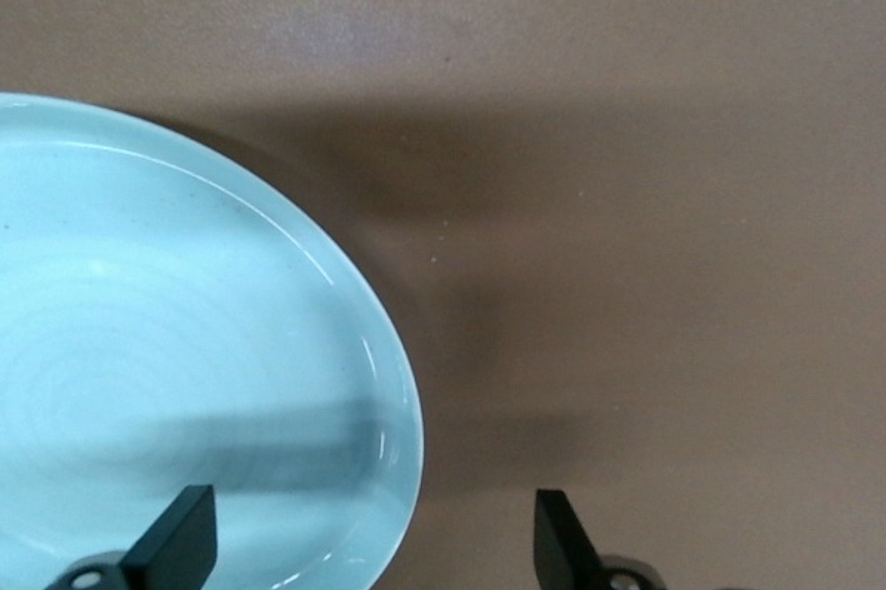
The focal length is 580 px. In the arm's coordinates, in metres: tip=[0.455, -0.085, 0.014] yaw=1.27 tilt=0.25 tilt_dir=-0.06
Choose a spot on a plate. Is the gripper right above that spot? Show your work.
Plate: at (156, 331)
Spot straight below the gripper: (380, 475)
Error right in the picture: about -0.061 m
Error up in the picture: about 0.050 m
Picture right, in the arm's axes = (cos(yaw), sin(yaw)) = (cos(1.27), sin(1.27)) = (0.296, 0.955)
Picture up, in the arm's axes = (-sin(yaw), cos(yaw)) = (-0.955, 0.296)
Move = error right * picture right + error up * picture up = -0.061 * (0.296, 0.955) + 0.050 * (-0.955, 0.296) = (-0.066, -0.043) m
Target = tip + move = (0.455, -0.085) + (-0.066, -0.043) = (0.389, -0.128) m
Length of the move = sqrt((-0.066)^2 + (-0.043)^2) = 0.079 m
Lined up (within 0.02 m)? 0.079 >= 0.02, so no
